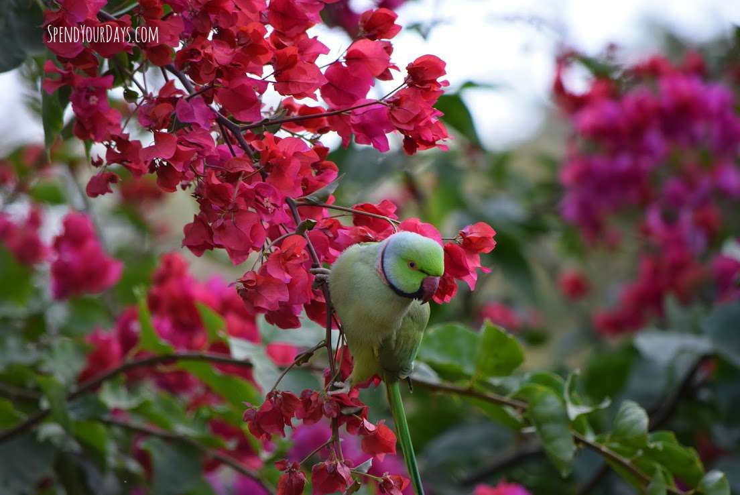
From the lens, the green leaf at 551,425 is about 107.6cm away.
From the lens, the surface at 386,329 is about 92.4cm away.
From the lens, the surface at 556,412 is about 107.7cm away.
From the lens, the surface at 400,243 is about 89.8cm away.
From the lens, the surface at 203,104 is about 89.5cm away.
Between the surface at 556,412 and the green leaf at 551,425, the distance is 1.2cm.
